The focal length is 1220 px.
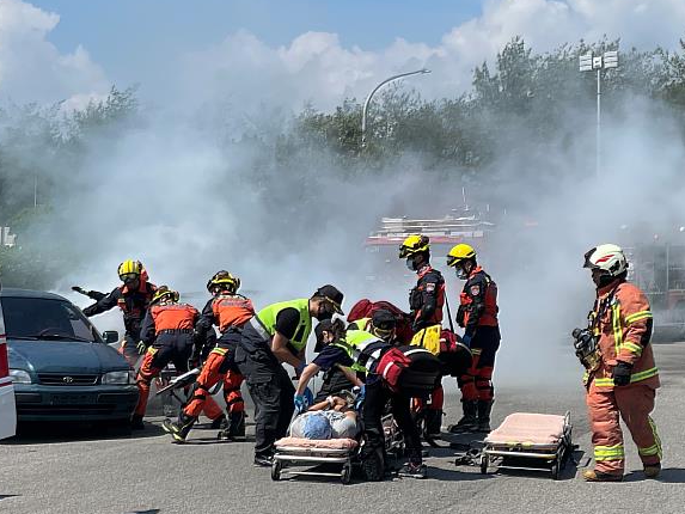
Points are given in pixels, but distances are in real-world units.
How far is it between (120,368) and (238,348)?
2292mm

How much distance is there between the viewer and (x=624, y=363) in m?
9.19

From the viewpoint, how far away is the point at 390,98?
3662 cm

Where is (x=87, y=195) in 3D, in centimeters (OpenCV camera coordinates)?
(-500, -121, 2379)

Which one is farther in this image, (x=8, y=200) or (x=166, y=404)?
(x=8, y=200)

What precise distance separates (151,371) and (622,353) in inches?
205

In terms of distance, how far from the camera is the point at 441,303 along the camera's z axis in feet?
38.6

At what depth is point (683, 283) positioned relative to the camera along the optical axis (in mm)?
27676

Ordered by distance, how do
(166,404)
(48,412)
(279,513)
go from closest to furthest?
(279,513) → (48,412) → (166,404)

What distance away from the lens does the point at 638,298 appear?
31.0ft

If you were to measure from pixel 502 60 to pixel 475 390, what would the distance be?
28.7m

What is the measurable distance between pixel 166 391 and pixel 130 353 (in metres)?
1.46

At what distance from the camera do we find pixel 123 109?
2471 centimetres

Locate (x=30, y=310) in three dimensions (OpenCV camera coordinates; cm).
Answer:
(-335, 57, 1296)

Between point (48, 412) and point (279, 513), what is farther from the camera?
point (48, 412)

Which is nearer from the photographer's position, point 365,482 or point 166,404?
point 365,482

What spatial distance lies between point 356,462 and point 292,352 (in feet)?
3.91

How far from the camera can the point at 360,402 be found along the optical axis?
9.57m

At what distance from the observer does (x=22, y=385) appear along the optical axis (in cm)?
1139

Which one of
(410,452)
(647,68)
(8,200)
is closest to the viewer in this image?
(410,452)

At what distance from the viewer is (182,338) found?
12351mm

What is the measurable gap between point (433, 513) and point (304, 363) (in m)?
2.54

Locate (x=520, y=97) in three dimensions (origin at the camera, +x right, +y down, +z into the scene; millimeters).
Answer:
(5469, -4902, 37583)
